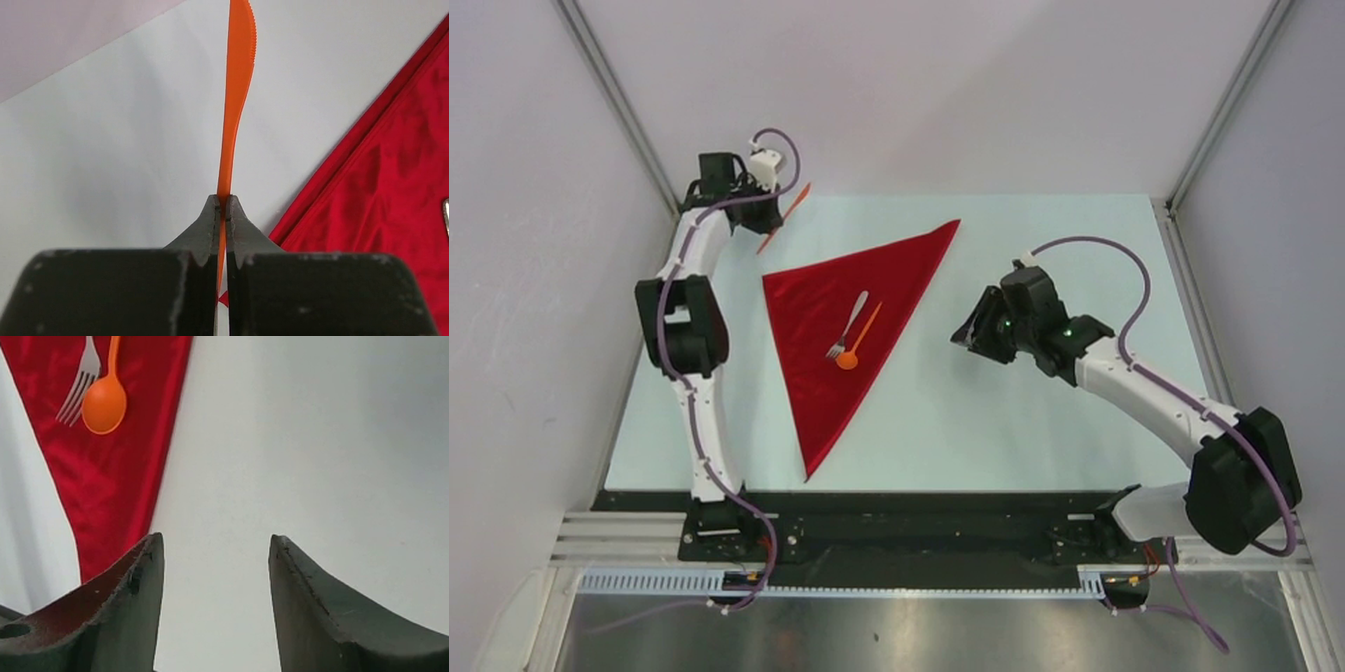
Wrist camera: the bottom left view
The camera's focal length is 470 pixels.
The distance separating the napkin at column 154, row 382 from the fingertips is 21.5 cm.
